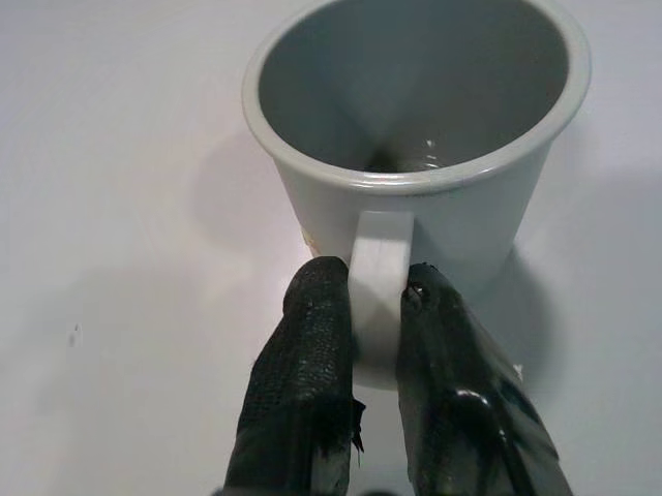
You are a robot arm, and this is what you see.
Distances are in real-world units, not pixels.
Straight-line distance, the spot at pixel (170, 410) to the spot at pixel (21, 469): 2.5 inches.
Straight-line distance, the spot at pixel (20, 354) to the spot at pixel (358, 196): 7.5 inches.
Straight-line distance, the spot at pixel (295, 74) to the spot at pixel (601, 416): 5.8 inches.
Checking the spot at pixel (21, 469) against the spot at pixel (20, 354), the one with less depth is the spot at pixel (21, 469).
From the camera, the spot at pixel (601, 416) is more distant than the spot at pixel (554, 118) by 2.1 inches.
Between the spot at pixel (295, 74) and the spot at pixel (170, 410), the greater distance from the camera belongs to the spot at pixel (170, 410).
